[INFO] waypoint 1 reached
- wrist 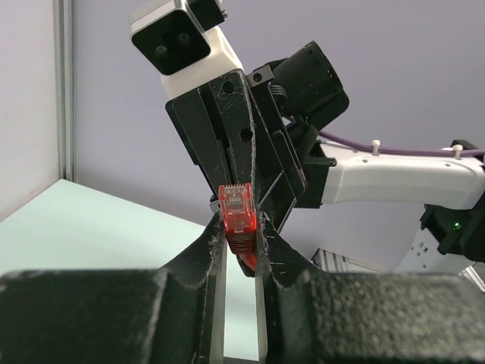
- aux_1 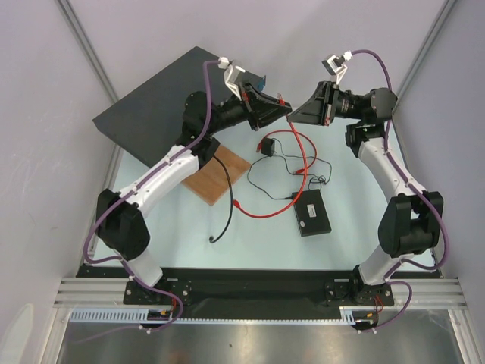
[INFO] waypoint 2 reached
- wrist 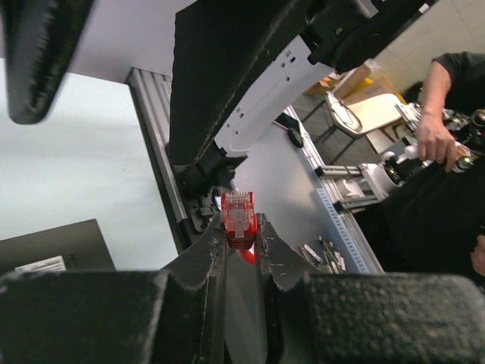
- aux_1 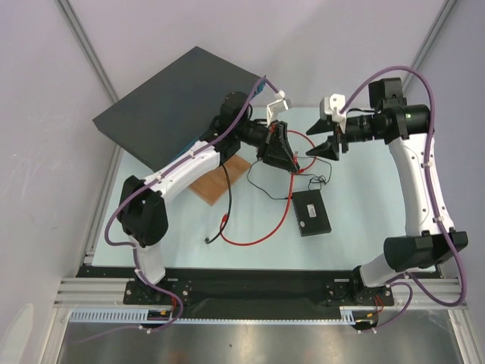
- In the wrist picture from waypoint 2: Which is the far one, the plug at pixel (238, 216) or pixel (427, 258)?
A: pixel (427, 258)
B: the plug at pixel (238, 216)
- A
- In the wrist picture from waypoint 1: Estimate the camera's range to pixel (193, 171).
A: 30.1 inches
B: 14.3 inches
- A
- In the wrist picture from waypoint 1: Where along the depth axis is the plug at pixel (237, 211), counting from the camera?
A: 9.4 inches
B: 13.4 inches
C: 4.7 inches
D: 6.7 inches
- C
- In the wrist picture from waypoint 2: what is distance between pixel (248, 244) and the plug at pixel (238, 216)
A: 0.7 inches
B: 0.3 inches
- A
